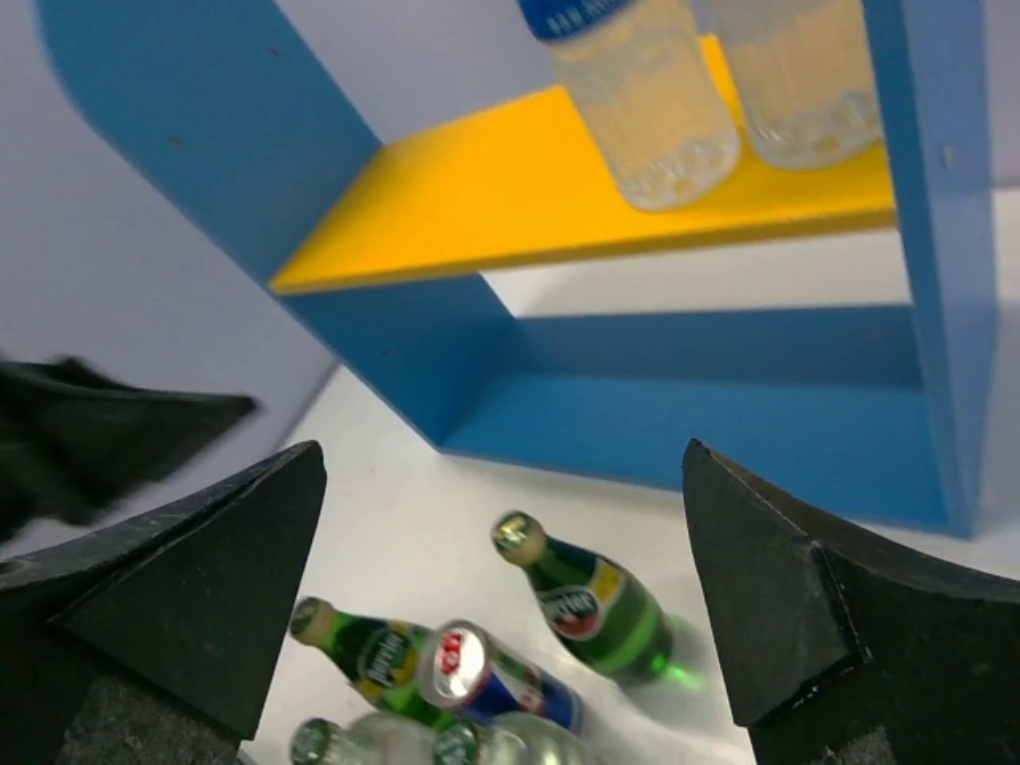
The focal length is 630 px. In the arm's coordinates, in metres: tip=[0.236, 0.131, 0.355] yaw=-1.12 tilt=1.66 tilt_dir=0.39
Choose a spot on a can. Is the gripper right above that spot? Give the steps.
Can: pixel (488, 678)
Where the gripper would land: below the image
Error right in the image ≈ -0.152 m
Error up in the image ≈ 0.049 m
Image right, in the arm's axes = (cos(yaw), sin(yaw)) = (cos(-1.12), sin(-1.12)) = (0.436, -0.900)
Image up, in the arm's axes = (-sin(yaw), cos(yaw)) = (0.900, 0.436)
Move = error right × image right + error up × image up = -0.152 × (0.436, -0.900) + 0.049 × (0.900, 0.436) = (-0.022, 0.158) m
Goal = tip + move = (0.236, 0.131) + (-0.022, 0.158) = (0.214, 0.289) m
Length of the move = √((-0.022)² + 0.158²) = 0.160 m
Lined up (within 0.02 m)? 0.160 ≥ 0.02, so no
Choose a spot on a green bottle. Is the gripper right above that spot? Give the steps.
Green bottle: pixel (596, 600)
Where the gripper would land: below the image
Error right in the image ≈ -0.083 m
Error up in the image ≈ 0.086 m
Image right, in the arm's axes = (cos(yaw), sin(yaw)) = (cos(-1.12), sin(-1.12)) = (0.436, -0.900)
Image up, in the arm's axes = (-sin(yaw), cos(yaw)) = (0.900, 0.436)
Move = error right × image right + error up × image up = -0.083 × (0.436, -0.900) + 0.086 × (0.900, 0.436) = (0.041, 0.112) m
Goal = tip + move = (0.236, 0.131) + (0.041, 0.112) = (0.277, 0.243) m
Length of the move = √(0.041² + 0.112²) = 0.119 m
Lined up (within 0.02 m)? 0.119 ≥ 0.02, so no
